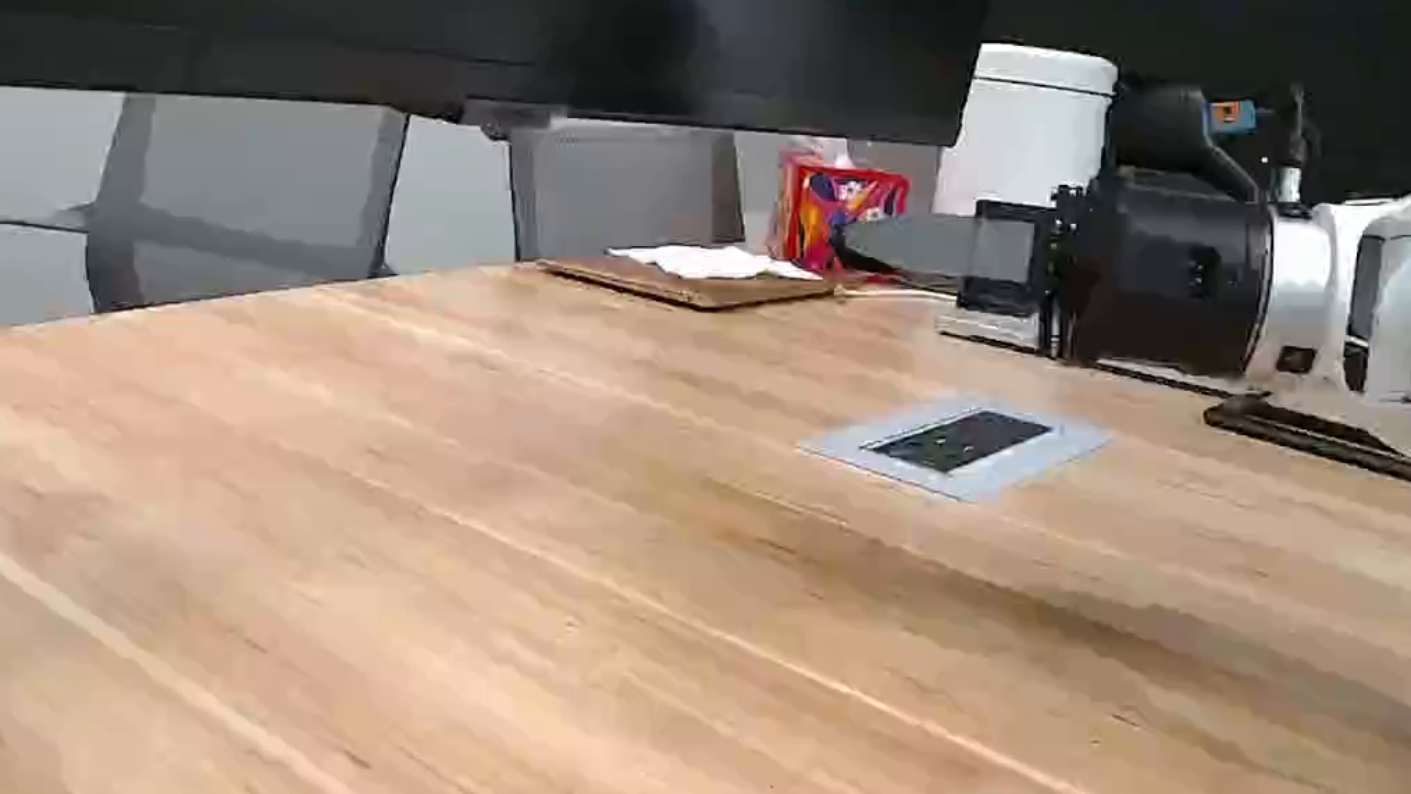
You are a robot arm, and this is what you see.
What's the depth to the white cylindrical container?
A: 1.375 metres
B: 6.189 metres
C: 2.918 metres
A: 1.375 metres
